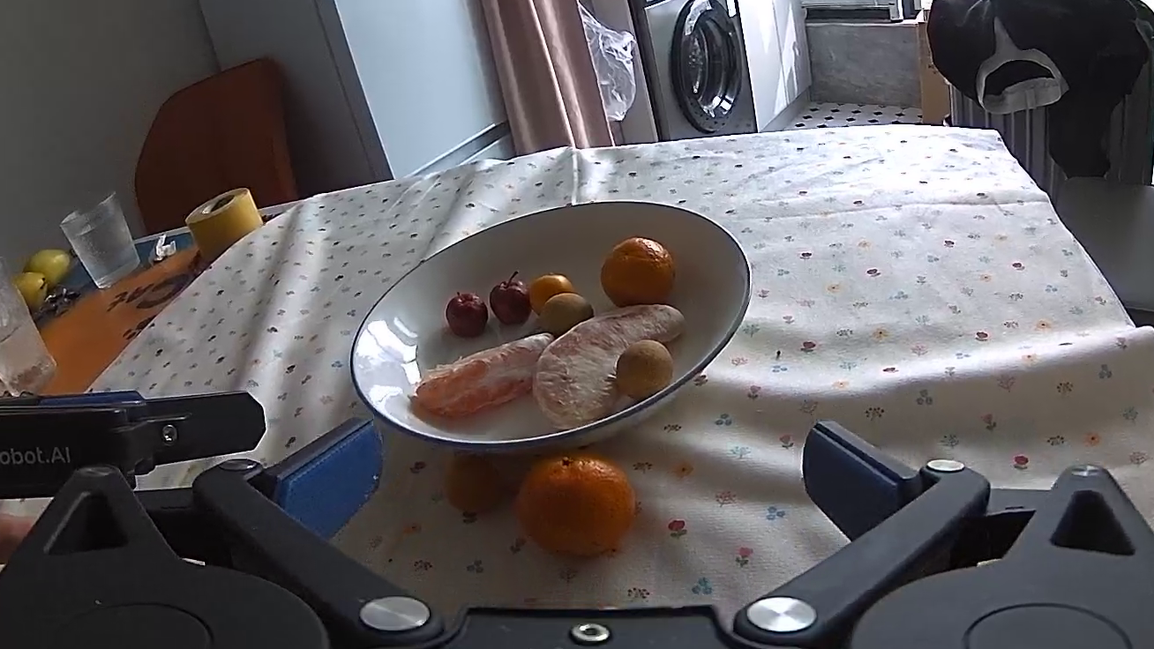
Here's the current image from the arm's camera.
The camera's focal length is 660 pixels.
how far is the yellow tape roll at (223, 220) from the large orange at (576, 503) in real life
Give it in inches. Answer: 21.6 in.
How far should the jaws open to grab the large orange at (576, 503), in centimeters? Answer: 4.4 cm.
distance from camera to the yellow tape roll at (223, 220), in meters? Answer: 0.603 m.
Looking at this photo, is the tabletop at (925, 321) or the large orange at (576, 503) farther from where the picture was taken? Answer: The tabletop.
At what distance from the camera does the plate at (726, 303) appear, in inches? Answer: 12.0 in.
